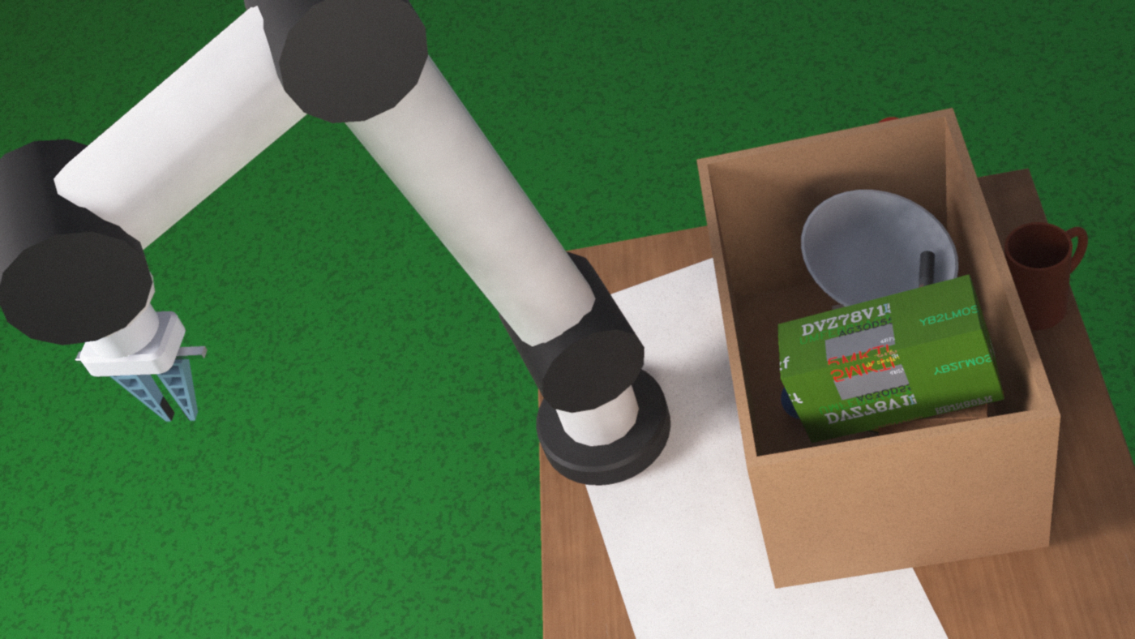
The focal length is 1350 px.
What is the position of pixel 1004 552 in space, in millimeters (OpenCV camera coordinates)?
(414, 221, 1279)

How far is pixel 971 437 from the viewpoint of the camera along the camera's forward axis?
112.6cm

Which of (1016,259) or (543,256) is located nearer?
(543,256)

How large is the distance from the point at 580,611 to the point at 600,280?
0.330m

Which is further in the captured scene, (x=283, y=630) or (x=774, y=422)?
(x=283, y=630)

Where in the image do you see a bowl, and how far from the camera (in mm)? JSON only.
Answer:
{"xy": [873, 246], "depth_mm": 1358}

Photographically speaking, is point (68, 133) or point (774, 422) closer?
point (774, 422)

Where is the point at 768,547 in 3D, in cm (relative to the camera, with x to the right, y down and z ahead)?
(18.6, 21.2, 124.9)

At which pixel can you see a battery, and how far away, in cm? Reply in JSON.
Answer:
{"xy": [927, 268], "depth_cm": 131.7}

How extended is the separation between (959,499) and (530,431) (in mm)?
1530

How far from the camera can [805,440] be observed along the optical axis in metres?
1.404

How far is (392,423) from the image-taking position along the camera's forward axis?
9.061 feet

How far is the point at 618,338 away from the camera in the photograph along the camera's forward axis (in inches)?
50.45

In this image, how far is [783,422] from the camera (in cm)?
142.5

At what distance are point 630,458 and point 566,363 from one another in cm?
17.7

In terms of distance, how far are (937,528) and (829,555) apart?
10.2cm

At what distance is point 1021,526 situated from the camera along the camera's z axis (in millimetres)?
1243

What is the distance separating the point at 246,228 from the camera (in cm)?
323.9

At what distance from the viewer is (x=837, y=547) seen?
1.256m
